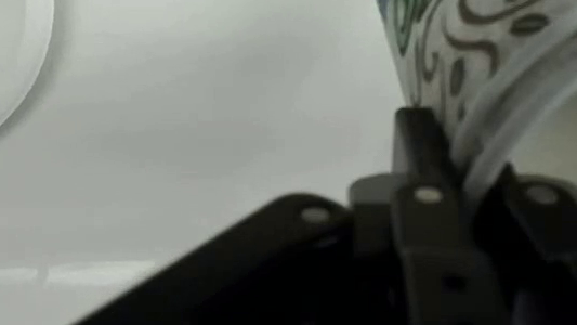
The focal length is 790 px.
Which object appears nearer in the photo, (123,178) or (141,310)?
(141,310)

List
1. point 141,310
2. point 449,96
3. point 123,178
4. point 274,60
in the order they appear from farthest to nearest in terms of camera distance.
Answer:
point 123,178, point 274,60, point 449,96, point 141,310

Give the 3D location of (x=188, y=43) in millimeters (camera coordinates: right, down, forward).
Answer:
(-55, -66, 435)

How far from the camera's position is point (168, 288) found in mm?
105

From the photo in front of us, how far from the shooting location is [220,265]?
0.109 metres

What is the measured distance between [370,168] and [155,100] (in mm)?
144

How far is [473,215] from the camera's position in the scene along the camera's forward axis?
13.7cm

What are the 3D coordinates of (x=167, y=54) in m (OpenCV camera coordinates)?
(-0.067, -0.060, 0.437)

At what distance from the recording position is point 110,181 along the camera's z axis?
1.594 ft

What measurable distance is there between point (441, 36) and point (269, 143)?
326mm

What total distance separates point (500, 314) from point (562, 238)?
2.8cm

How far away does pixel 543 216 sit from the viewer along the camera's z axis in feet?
0.404

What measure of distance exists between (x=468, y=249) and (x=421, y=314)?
0.056 feet

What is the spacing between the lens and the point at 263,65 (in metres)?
0.449

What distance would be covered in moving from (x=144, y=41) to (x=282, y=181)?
5.13 inches

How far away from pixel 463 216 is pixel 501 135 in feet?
0.063

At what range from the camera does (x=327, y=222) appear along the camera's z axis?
0.119 metres

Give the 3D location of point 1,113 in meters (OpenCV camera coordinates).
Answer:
(-0.156, -0.027, 0.432)

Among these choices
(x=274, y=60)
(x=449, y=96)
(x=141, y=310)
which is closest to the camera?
(x=141, y=310)

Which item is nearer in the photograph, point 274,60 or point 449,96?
point 449,96

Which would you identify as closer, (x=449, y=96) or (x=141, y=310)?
(x=141, y=310)

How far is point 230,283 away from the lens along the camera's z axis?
10.5 cm

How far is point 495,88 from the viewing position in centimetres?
13.8
